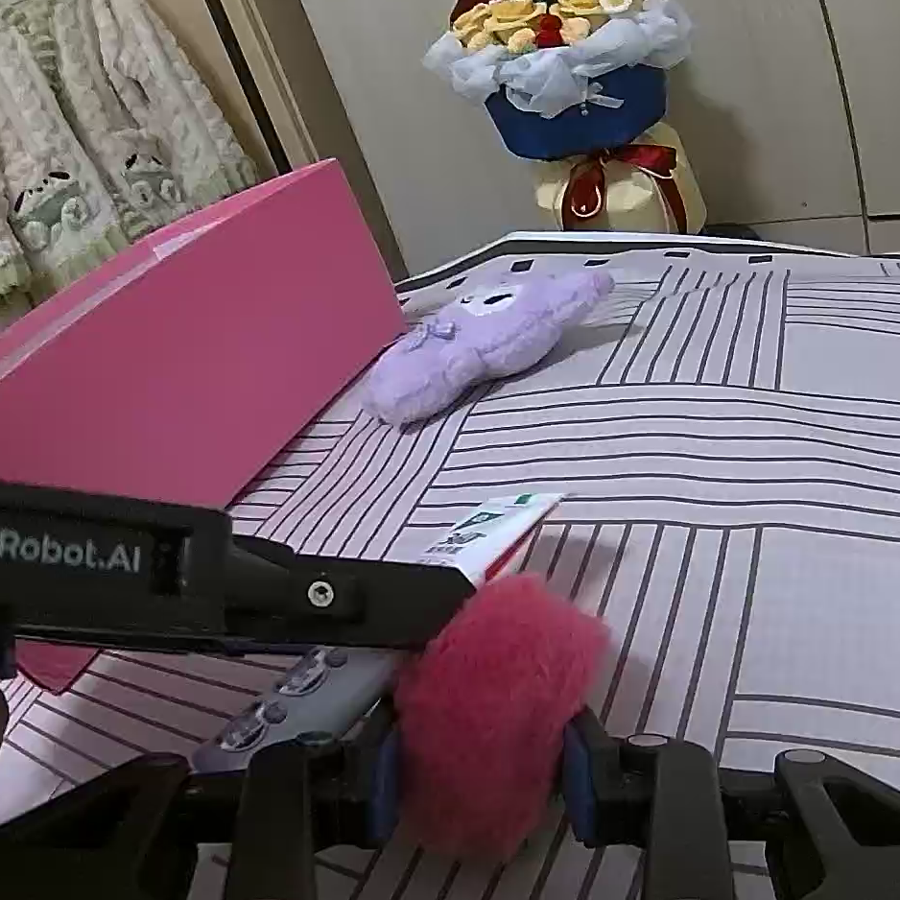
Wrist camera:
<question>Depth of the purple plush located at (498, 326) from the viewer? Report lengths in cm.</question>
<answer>29.3 centimeters</answer>
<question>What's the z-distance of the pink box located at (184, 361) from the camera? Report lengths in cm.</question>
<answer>28.1 centimeters</answer>
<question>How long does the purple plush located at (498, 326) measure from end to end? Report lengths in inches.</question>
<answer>4.7 inches</answer>
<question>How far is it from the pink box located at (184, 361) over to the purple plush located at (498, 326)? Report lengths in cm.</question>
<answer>13.5 centimeters</answer>
